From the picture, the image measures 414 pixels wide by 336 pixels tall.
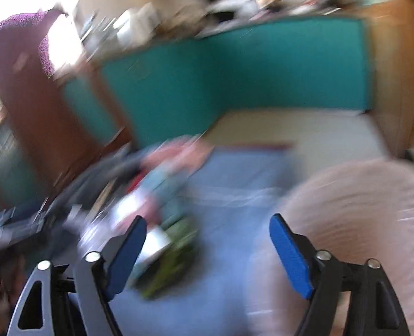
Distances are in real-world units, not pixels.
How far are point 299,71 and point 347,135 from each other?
573mm

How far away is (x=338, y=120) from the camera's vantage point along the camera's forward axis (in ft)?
3.644

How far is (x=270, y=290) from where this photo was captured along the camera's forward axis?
0.414ft

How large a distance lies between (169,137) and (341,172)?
0.997 metres

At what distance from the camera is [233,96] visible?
1.543 m

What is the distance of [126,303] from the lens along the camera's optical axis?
18.8cm

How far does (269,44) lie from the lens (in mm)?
1116

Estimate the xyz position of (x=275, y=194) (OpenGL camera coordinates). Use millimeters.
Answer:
(95, -37, -252)

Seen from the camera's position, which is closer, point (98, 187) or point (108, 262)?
point (108, 262)

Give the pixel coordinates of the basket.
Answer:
(384, 229)

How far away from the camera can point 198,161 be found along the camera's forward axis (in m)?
0.362

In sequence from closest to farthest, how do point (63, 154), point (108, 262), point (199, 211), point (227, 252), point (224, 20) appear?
point (108, 262) < point (227, 252) < point (199, 211) < point (63, 154) < point (224, 20)

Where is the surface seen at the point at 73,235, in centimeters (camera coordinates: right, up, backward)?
(-28.8, -14.5, -32.4)

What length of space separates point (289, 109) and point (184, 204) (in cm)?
140.0

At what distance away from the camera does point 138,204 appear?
247 mm

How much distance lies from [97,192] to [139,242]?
0.341 m

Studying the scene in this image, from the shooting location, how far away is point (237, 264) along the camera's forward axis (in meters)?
0.198

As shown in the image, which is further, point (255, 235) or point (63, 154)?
point (63, 154)
